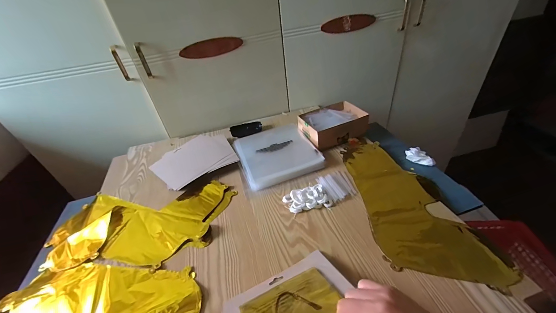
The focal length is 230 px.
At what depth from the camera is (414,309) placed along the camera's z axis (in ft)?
0.785

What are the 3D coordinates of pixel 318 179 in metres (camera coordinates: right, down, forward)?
(0.105, 0.060, 0.613)

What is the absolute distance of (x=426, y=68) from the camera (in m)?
1.141

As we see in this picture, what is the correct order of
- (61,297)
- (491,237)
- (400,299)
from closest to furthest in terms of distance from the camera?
(400,299) → (61,297) → (491,237)

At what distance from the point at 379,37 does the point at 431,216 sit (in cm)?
69.9

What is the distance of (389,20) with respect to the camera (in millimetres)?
856

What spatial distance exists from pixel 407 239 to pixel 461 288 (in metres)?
0.103

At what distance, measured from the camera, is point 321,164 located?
2.111 feet

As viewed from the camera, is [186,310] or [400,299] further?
[186,310]

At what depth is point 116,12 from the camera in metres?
0.644

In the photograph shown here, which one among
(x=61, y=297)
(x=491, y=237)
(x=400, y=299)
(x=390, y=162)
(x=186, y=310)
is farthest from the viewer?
(x=491, y=237)

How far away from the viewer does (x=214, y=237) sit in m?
0.514

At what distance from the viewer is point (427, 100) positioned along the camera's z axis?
122.1 cm

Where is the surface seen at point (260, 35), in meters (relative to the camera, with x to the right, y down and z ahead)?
(-0.057, -0.402, 0.779)

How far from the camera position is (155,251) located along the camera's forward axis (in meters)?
0.499

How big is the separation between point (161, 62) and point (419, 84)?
1203mm

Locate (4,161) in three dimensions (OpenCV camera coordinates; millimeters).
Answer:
(-1096, 20, 940)

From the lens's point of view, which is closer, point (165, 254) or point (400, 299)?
point (400, 299)

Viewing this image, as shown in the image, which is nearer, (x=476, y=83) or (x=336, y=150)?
(x=336, y=150)

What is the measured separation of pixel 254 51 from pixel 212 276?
0.695 meters

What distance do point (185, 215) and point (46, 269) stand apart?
0.967 ft

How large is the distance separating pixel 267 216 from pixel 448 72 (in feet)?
3.730

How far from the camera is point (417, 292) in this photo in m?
0.391
